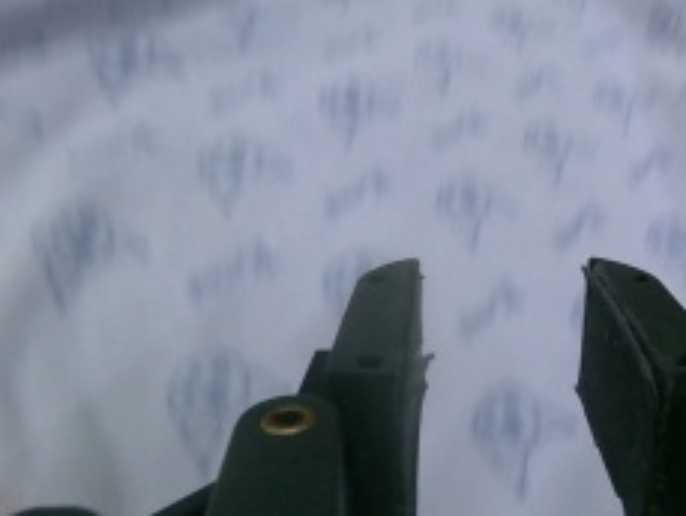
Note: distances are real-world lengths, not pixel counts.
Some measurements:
[INFO] the spot at pixel (154, 190) → the spot at pixel (202, 100) length: 4.4 cm
[INFO] the cloth near (259, 139) depth value: 22.5 cm
[INFO] the spot at pixel (79, 250) range from camera: 19.0 cm
